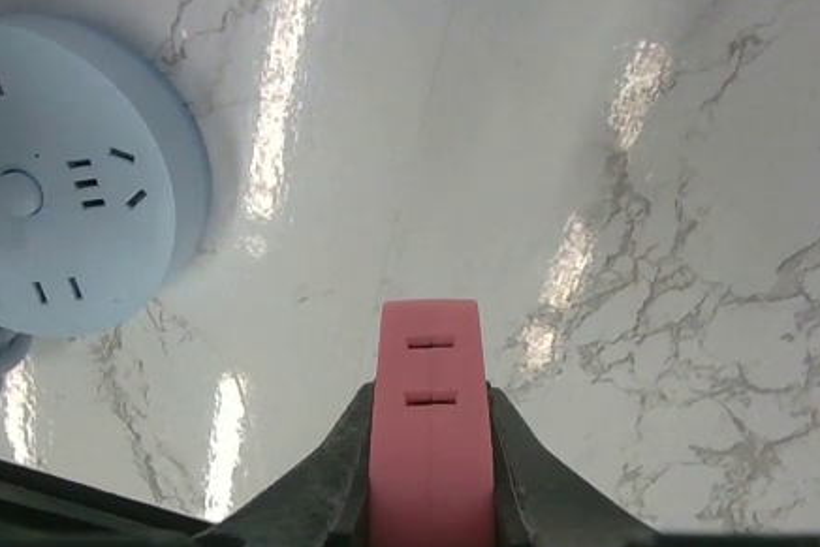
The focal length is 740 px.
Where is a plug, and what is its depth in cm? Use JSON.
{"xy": [433, 356], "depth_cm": 11.3}
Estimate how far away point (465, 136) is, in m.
0.233
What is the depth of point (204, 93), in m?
0.236
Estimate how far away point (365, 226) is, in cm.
25.1
